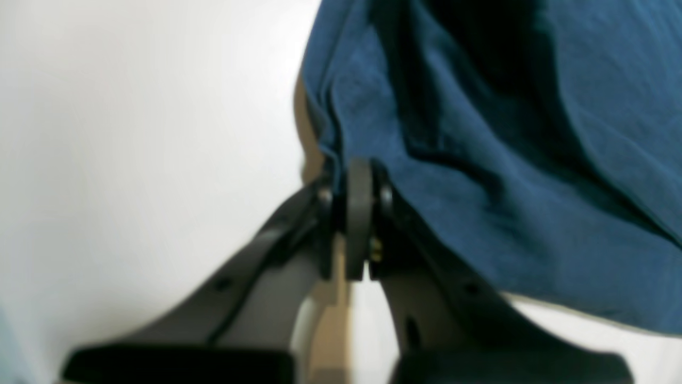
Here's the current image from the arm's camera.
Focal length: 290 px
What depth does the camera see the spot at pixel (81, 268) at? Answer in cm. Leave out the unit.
10.2

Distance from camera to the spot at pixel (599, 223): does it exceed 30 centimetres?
No.

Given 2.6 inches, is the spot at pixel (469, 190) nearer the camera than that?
No.

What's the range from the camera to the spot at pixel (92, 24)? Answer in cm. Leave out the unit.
10.0

